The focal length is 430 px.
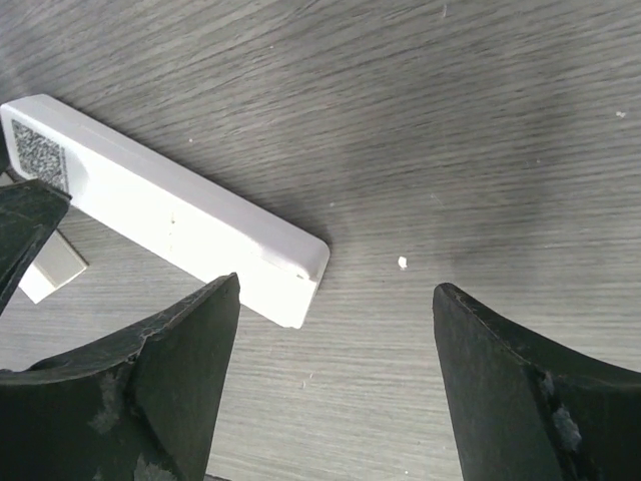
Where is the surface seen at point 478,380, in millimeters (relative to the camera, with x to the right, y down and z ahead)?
(37, 32, 98)

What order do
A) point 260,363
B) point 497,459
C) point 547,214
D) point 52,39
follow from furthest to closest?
point 260,363, point 52,39, point 547,214, point 497,459

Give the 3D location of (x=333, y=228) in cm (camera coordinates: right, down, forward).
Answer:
(0.5, -0.4, 16.7)

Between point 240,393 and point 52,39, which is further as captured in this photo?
point 240,393

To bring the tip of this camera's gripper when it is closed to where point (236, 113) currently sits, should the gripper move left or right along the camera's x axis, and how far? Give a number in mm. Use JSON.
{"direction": "left", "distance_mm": 35}

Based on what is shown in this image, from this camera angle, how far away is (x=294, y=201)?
0.17m

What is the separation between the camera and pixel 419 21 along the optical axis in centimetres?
11.8

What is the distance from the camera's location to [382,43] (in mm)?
125

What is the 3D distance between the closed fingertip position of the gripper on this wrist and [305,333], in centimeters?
6.4

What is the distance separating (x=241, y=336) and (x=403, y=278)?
0.10 metres

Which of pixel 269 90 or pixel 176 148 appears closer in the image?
pixel 269 90

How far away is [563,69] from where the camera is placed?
0.11 m

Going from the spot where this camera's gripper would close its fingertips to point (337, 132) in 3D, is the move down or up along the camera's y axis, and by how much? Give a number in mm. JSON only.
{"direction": "up", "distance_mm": 54}

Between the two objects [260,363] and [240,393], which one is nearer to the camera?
[260,363]

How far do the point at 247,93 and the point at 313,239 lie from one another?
5.8 cm

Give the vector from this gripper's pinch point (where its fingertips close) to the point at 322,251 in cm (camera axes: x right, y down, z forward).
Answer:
(-0.4, -1.3, 1.5)

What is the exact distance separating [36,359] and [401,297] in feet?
1.13

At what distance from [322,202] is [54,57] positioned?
12.9 cm

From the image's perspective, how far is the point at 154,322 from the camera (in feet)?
0.34

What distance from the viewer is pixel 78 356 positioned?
84mm

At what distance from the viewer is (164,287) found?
23.7cm

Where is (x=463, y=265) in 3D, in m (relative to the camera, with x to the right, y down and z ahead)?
(0.051, 0.009, 0.150)

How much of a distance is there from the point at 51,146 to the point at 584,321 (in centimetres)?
21.3

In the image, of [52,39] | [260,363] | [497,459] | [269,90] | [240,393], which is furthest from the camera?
[240,393]

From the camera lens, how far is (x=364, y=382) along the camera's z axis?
20.6cm

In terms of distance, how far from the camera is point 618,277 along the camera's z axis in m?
0.13

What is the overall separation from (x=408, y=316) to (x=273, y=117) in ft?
0.30
